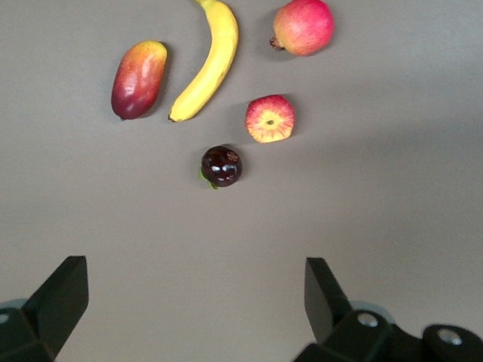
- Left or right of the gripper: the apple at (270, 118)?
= right
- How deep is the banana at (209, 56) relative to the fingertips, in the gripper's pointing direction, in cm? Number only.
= 37.3
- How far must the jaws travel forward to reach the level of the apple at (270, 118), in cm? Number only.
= 33.8
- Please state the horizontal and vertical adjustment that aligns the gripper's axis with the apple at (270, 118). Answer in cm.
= right by 7.8 / up by 5.7
